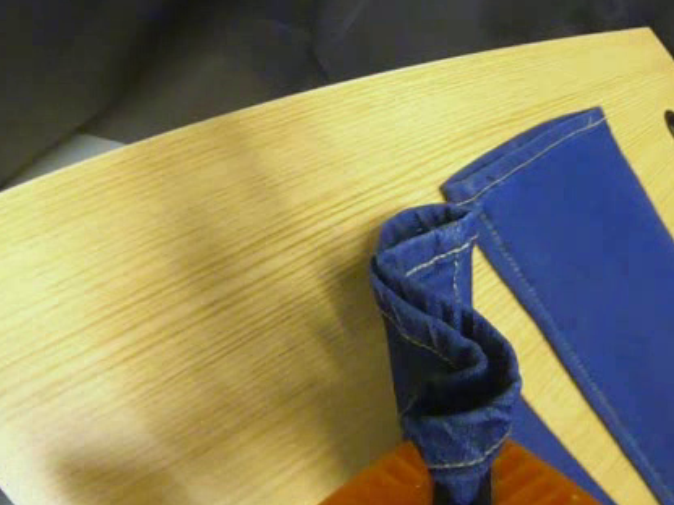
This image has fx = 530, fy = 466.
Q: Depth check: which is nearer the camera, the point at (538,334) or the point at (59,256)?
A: The point at (59,256).
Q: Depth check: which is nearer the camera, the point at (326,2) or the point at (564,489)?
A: The point at (564,489).
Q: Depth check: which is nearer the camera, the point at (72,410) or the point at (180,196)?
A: The point at (72,410).
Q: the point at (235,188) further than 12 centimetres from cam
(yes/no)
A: Yes.
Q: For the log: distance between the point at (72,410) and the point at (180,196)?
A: About 11.6 centimetres.
